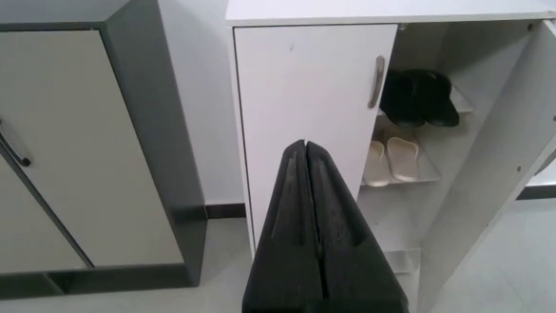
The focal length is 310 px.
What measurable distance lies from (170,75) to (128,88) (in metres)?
0.24

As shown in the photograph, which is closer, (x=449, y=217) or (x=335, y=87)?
(x=335, y=87)

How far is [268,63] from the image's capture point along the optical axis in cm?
47.5

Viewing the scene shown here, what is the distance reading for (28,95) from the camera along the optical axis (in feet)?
1.58

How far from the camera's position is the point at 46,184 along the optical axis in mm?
593

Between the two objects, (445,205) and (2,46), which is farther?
(445,205)

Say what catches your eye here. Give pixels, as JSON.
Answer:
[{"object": "open door", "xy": [510, 180]}]

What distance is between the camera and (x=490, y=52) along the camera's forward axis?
1.900 feet

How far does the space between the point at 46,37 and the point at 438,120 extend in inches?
25.30

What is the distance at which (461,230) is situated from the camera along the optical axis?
0.66m

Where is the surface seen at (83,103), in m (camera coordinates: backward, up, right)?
(-0.494, 0.084, -0.309)

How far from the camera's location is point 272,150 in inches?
22.93

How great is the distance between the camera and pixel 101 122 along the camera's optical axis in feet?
1.70

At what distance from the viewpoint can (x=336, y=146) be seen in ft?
1.93

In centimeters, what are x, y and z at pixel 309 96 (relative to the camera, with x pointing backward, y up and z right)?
(-51.7, 9.9, 5.2)

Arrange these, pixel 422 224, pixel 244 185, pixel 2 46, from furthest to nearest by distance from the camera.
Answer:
pixel 422 224 > pixel 244 185 > pixel 2 46

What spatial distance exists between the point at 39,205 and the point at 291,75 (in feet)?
1.88

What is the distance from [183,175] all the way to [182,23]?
0.36 meters
